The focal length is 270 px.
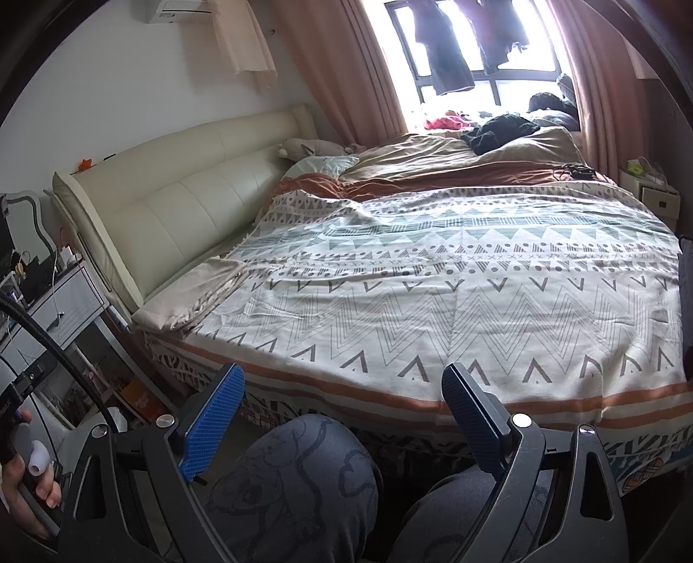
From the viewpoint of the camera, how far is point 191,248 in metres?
0.946

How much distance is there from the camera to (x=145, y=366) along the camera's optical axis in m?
0.581

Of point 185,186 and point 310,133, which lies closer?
point 185,186

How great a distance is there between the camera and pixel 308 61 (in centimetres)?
146.2

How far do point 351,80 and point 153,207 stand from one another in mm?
1539

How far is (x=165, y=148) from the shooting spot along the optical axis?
863 millimetres

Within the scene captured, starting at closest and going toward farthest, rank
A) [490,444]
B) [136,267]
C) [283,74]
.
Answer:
[490,444]
[136,267]
[283,74]

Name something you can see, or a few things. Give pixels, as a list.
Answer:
- small nightstand [649,191]

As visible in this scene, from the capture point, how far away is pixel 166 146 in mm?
870

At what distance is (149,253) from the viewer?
2.549ft

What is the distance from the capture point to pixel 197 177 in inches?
41.00

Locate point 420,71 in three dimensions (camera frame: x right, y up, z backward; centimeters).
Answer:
(58.8, 169.9, -157.9)

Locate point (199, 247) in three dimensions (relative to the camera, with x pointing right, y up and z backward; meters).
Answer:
(-0.585, 0.168, -0.990)

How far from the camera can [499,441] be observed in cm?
6.9

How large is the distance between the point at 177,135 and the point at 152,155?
0.195 m

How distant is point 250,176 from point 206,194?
1.143 feet

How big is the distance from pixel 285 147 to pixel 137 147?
110.8 cm

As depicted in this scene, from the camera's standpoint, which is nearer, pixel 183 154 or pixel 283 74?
pixel 183 154
